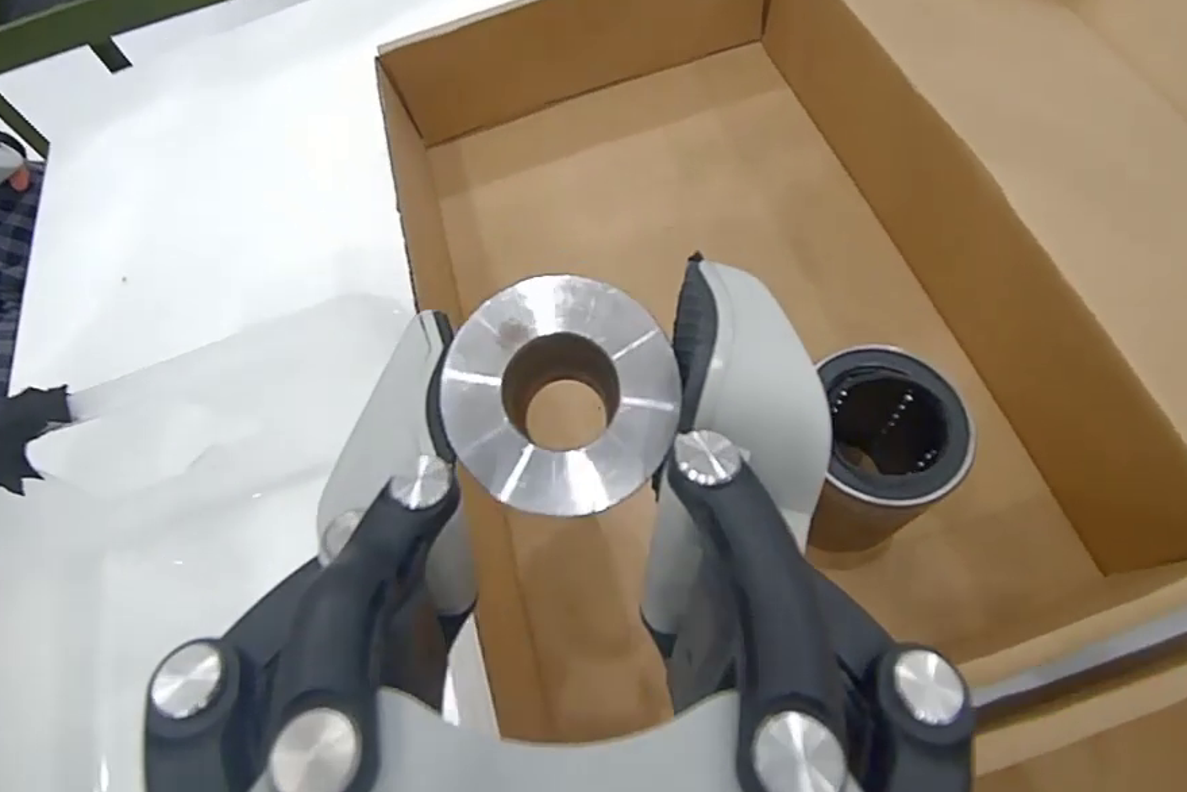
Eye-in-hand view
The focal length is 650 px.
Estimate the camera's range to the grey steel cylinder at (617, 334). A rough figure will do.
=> 111 mm
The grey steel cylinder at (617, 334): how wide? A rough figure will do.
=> 41 mm
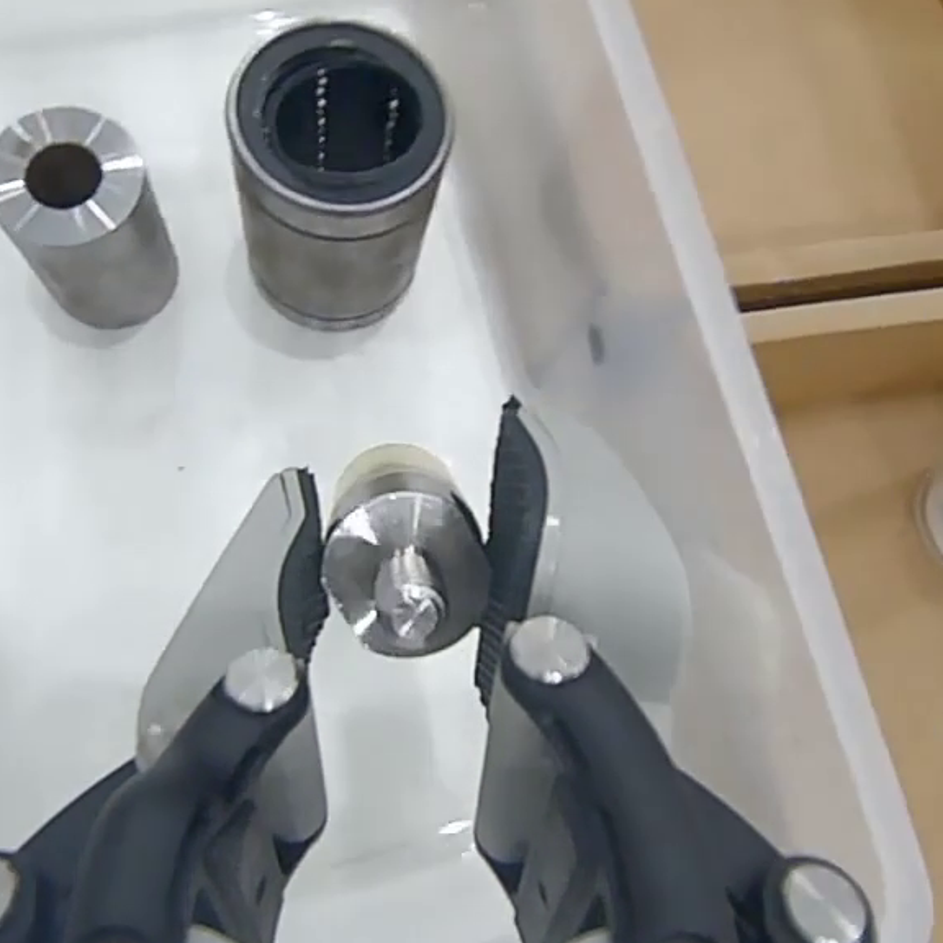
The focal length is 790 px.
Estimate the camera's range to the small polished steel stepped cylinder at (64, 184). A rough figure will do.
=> 193 mm
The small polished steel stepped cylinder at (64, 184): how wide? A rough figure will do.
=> 36 mm
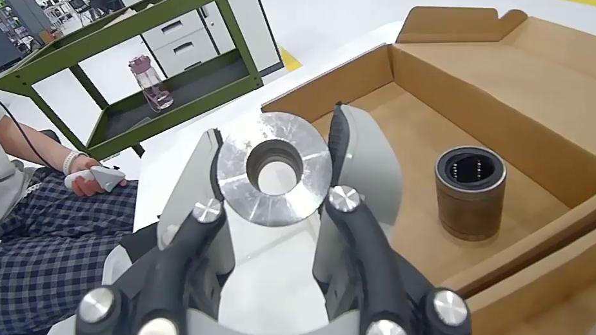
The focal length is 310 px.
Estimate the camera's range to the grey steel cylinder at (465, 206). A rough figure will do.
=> 239 mm
